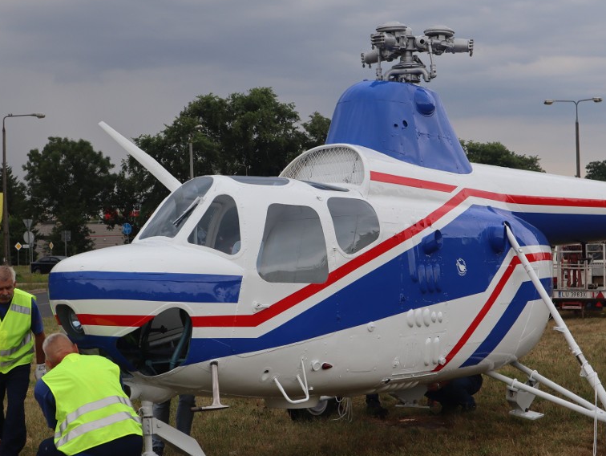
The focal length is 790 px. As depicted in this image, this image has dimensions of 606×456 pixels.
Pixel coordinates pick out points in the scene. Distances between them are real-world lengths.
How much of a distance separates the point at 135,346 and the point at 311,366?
150cm

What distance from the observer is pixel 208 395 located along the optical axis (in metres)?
6.58

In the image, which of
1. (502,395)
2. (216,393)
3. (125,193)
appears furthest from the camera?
(125,193)

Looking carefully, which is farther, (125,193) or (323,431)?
(125,193)

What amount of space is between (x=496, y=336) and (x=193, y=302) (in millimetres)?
3741

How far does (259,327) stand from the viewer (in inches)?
249

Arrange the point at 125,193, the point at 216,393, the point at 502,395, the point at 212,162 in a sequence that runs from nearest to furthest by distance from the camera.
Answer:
the point at 216,393 < the point at 502,395 < the point at 212,162 < the point at 125,193

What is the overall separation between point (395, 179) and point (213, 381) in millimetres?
2852

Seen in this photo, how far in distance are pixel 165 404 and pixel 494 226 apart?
3833 millimetres

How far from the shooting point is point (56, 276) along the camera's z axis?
5.93m

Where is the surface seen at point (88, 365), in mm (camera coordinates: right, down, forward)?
(-1462, 937, 5410)

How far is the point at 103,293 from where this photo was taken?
18.9 ft

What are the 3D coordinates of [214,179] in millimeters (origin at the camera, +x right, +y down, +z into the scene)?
(-750, -411, 6697)

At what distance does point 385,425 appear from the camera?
9.58m

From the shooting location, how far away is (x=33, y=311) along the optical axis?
26.4 feet

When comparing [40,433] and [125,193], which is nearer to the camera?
[40,433]

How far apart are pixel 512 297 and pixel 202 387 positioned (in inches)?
148

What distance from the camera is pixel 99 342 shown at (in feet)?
19.3

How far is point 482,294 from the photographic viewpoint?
26.6 feet

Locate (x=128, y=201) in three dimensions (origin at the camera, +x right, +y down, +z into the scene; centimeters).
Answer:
(-1395, -215, 6344)

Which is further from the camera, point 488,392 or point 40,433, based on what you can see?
point 488,392

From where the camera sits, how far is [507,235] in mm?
8362

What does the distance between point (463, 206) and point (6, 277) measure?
4.71m
